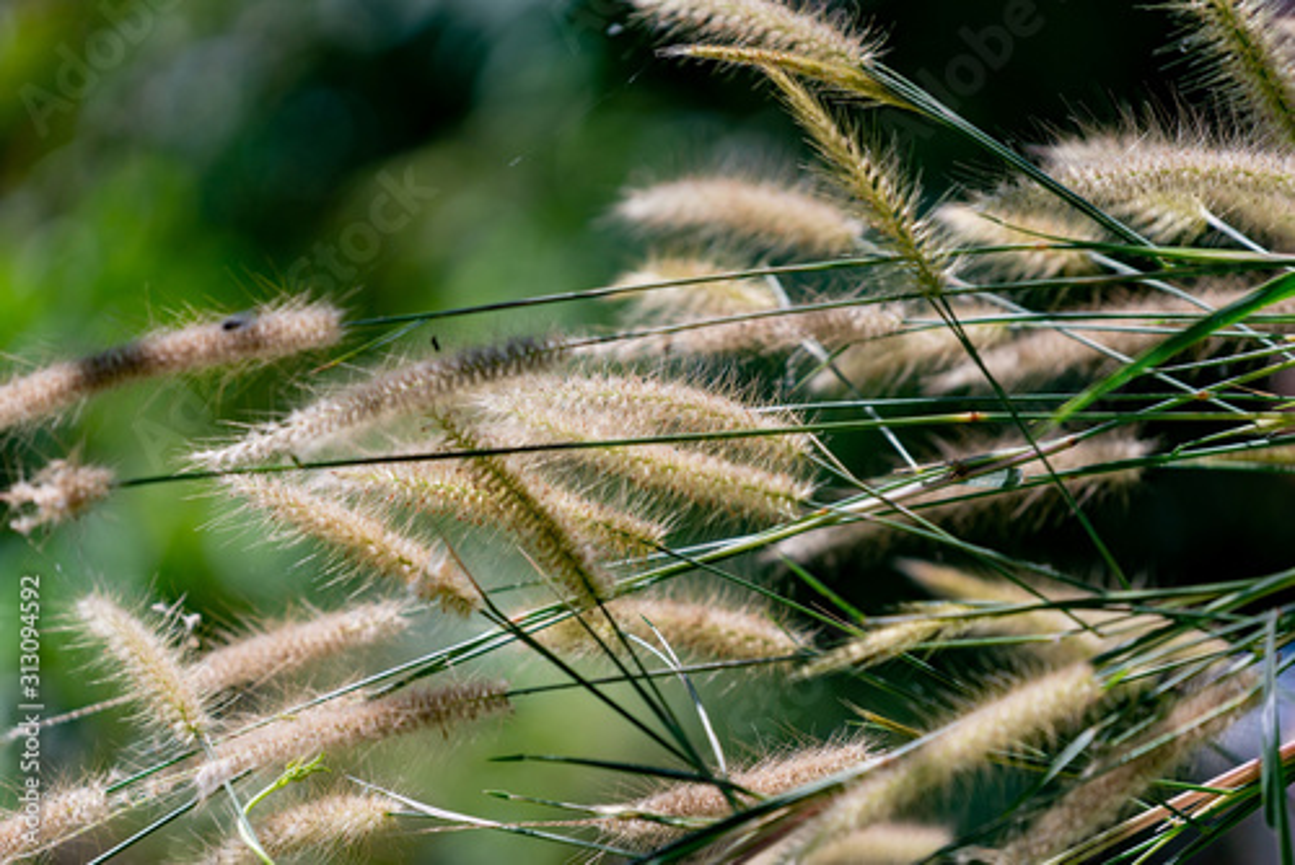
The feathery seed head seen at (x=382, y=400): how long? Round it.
0.10 m.
